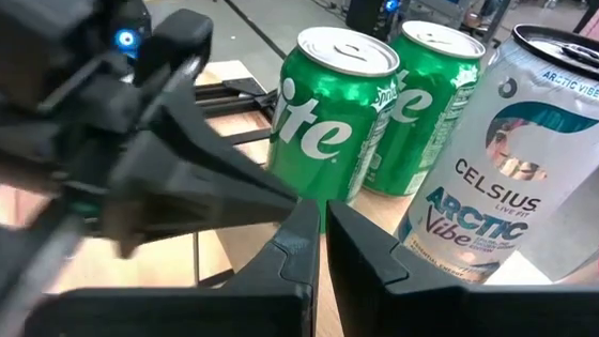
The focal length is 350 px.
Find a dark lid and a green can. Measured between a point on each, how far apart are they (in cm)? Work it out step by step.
Dark lid: at (580, 54), depth ≈ 13.1 cm
Green can: at (337, 91), depth ≈ 17.4 cm
Gap in the image plane ≈ 8.8 cm
Depth gap = 17.4 - 13.1 = 4.3 cm
Straight-line distance = sqrt(gap in the image plane^2 + depth gap^2) = sqrt(8.8^2 + 4.3^2) = 9.8 cm
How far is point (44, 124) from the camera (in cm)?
12.5
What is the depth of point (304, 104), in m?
0.182
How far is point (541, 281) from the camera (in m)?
0.242
